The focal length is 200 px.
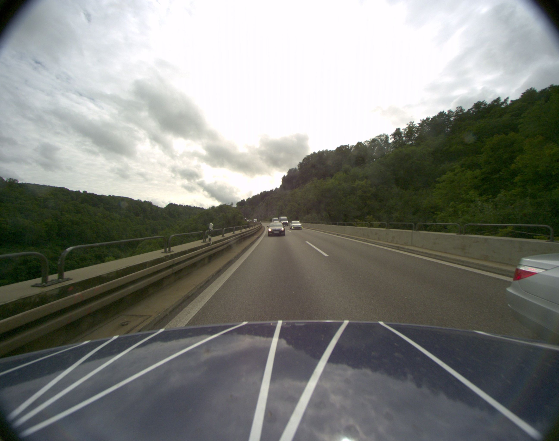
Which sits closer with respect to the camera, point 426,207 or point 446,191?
point 446,191

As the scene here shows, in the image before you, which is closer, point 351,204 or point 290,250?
point 290,250

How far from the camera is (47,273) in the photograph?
226cm

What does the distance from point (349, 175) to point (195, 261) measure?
7839 cm

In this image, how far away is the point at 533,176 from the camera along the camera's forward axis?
14191 mm

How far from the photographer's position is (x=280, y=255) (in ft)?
30.7

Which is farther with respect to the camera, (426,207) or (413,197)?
(413,197)

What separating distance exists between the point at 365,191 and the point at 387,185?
37.0ft

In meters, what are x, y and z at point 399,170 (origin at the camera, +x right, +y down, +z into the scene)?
(40.57, -17.98, 66.93)

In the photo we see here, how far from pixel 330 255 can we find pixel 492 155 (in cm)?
2594

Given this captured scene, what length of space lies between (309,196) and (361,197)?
1737cm

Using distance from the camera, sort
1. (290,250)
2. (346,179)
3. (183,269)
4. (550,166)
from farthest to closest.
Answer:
(346,179) → (550,166) → (290,250) → (183,269)

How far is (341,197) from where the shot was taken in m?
61.1

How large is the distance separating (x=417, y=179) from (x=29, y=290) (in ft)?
262

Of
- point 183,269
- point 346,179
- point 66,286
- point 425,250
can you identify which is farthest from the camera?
point 346,179

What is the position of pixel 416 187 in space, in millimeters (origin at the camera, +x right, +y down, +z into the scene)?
(43934, -11420, 63240)

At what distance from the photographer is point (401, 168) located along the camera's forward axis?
66855mm

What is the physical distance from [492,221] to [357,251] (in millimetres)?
9840

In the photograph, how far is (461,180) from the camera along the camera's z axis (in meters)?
26.7

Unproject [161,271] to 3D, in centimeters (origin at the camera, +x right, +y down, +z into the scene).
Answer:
(-255, 103, 418)

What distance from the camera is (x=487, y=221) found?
41.3ft

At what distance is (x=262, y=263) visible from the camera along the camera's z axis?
795 centimetres

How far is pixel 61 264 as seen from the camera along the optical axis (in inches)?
94.6
